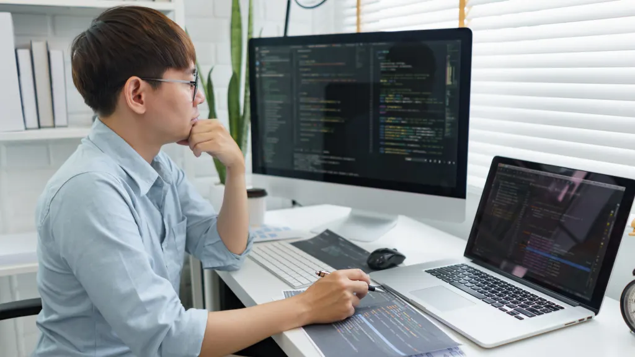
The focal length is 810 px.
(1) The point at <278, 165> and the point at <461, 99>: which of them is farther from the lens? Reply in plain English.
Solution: The point at <278, 165> is more distant.
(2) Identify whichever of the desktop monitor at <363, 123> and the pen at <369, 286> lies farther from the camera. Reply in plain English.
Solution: The desktop monitor lies farther out.
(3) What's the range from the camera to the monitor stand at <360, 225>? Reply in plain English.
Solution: Its depth is about 2.03 m.
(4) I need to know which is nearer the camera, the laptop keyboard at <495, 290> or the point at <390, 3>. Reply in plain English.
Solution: It looks like the laptop keyboard at <495, 290> is nearer.
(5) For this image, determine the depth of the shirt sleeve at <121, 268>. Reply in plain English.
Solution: 1.41 m.
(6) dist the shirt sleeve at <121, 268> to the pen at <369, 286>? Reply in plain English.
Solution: Somewhere around 0.49 m.
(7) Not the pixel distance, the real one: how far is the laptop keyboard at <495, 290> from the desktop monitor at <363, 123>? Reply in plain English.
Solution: Roughly 0.55 m in a straight line.
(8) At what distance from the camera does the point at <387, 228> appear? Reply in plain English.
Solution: Estimated at 2.00 m.
